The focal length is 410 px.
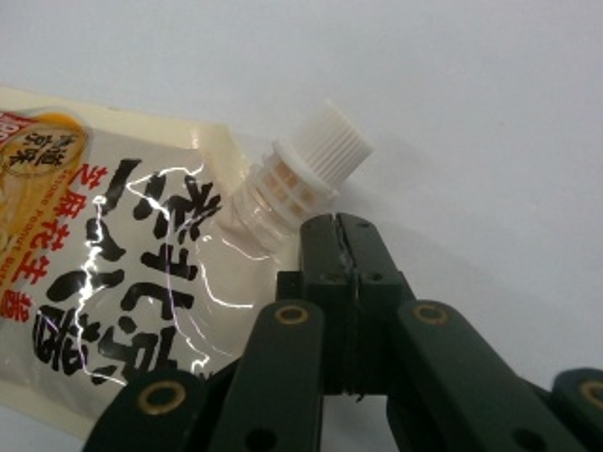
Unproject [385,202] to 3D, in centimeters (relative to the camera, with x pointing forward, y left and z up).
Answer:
(11.9, -2.4, 0.7)

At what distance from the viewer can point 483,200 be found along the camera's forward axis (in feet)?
0.387

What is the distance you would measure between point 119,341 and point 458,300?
0.283ft

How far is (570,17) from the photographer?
5.35 inches

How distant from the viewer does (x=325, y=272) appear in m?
0.081

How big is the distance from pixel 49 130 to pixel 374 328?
0.111m

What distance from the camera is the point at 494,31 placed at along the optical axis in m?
0.137

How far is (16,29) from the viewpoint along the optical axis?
161mm

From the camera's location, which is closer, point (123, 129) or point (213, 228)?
point (213, 228)

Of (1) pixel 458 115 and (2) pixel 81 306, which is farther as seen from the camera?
(1) pixel 458 115

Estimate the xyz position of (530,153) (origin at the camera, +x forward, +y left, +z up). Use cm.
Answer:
(12.2, -6.8, 2.2)

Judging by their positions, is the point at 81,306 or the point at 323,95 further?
the point at 323,95

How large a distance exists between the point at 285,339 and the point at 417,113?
0.092 metres

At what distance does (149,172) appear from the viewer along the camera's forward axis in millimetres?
111

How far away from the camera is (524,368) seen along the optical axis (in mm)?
102

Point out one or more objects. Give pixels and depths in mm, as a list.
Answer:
- white screw cap (328, 142): 92 mm

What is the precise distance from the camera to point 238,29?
14.9 cm
